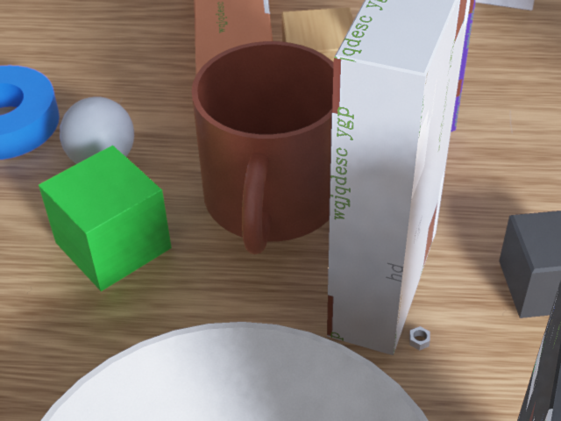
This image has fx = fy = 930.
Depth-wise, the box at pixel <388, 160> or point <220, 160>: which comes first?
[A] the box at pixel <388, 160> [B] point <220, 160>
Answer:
A
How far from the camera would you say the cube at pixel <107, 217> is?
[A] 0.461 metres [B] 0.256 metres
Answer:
A
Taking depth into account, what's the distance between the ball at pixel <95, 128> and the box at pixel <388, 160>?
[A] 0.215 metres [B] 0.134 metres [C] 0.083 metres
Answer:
A
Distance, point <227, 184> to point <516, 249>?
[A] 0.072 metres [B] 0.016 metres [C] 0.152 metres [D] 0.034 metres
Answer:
C
